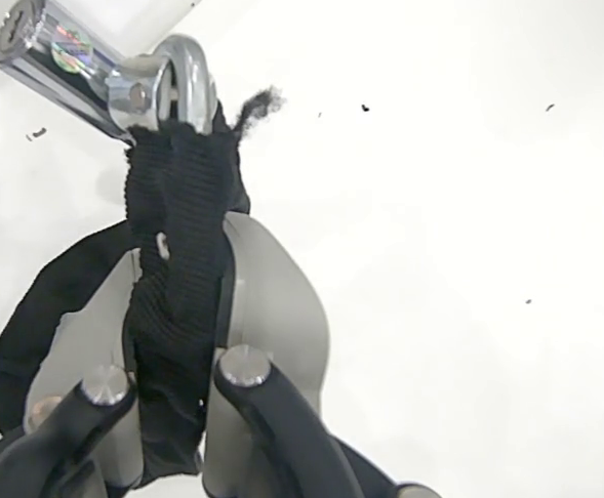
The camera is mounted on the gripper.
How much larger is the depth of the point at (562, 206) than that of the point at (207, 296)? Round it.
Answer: about 11 in
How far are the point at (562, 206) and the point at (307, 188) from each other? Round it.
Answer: about 7 in
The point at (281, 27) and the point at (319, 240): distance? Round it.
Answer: about 5 in
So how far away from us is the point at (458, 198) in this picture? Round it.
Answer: about 13 in
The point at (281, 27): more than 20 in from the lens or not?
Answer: no
